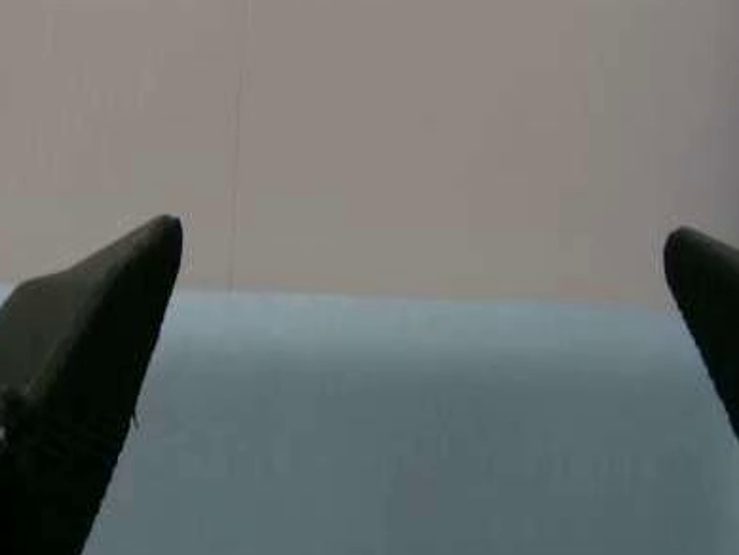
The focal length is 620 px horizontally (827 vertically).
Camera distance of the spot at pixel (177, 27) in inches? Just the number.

19.8

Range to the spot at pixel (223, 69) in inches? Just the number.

20.4

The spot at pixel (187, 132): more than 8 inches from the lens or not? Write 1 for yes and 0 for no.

1

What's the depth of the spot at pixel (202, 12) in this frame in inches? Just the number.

20.1

